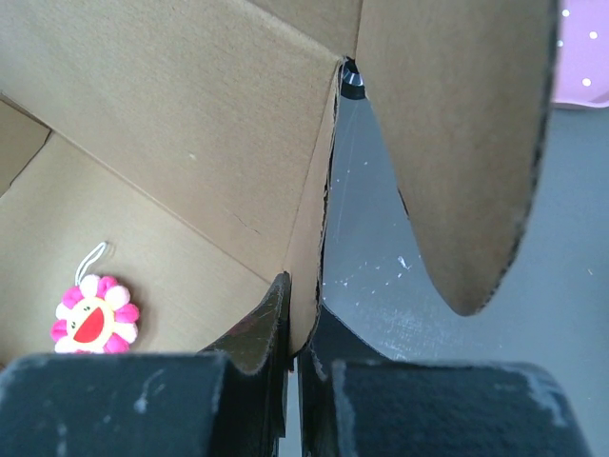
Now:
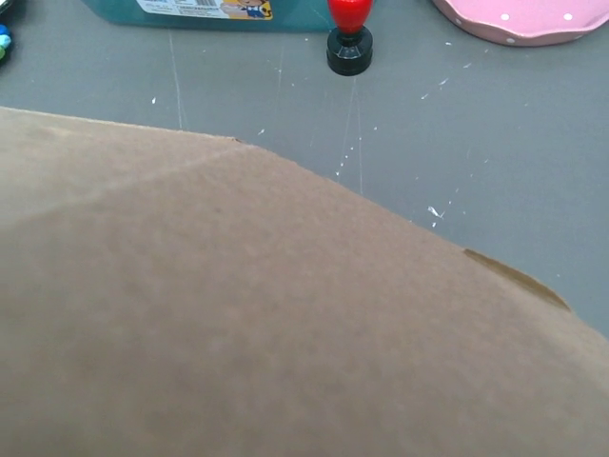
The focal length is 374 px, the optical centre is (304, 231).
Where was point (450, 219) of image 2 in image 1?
[416, 272]
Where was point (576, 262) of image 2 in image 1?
[519, 336]
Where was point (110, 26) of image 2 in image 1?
out of view
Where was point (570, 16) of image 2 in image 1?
[588, 83]
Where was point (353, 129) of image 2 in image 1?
[343, 160]
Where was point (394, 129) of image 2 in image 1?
[384, 169]
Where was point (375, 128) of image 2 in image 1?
[365, 163]
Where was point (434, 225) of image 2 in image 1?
[399, 275]
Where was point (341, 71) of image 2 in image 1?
[344, 93]
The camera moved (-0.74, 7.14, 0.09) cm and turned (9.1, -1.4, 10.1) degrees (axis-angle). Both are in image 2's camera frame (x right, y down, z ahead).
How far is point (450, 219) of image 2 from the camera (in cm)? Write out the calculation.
Match in image 1: (416, 272)
Lens distortion: small
Without the rotation = (416, 272) rotated by (-9.1, 1.4, -10.1) degrees = (440, 312)
Disparity in y = 312 − 219 = 93 px
Pixels from centre = 312 − 231 = 81 px
Depth = (focal length × move down − pixels from centre × move ahead) / disparity = (374 × 7.14 − 81 × 0.09) / 93 = (2670.36 − 7.29) / 93 = 2663.07 / 93 = 28.6 cm
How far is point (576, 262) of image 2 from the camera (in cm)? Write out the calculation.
Match in image 1: (519, 336)
Lens distortion: small
Without the rotation = (519, 336) rotated by (-9.1, 1.4, -10.1) degrees = (565, 361)
Disparity in y = 361 − 262 = 99 px
Pixels from centre = 361 − 231 = 130 px
Depth = (focal length × move down − pixels from centre × move ahead) / disparity = (374 × 7.14 − 130 × 0.09) / 99 = (2670.36 − 11.7) / 99 = 2658.66 / 99 = 26.9 cm
